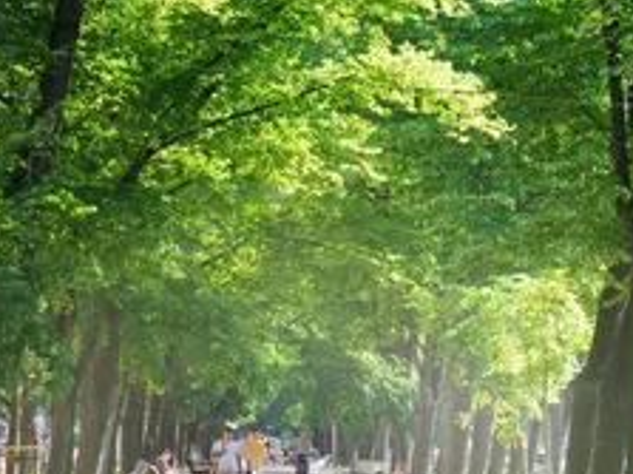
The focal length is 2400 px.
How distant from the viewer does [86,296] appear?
143ft

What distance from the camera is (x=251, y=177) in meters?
37.0

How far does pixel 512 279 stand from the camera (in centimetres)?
4162

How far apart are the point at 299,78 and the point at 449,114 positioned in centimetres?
228

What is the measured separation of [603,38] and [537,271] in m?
15.1

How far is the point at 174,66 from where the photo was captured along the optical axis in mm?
31984

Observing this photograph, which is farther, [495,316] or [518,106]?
[495,316]

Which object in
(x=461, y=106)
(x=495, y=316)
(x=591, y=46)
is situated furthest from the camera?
(x=495, y=316)

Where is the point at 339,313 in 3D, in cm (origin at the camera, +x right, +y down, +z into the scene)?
(59, 201, 6316)

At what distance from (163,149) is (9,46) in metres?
6.69

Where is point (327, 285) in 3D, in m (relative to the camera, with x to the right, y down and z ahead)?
(0.25, 1.05, 52.45)

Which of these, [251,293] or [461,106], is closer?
[461,106]

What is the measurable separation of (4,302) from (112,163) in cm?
1028

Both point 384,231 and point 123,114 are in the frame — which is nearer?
point 123,114

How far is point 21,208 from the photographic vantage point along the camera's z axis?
75.0 ft

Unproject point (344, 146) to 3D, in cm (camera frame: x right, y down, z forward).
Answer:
(42, -134, 3557)

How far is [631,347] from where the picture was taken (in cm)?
2903

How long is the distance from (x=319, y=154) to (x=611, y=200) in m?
7.51

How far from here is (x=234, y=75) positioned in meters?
32.2

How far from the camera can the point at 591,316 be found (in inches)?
1782

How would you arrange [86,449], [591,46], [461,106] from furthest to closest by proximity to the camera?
1. [86,449]
2. [461,106]
3. [591,46]

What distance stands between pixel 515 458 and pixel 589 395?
14.8 meters

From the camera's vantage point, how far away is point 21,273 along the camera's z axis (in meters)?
22.0
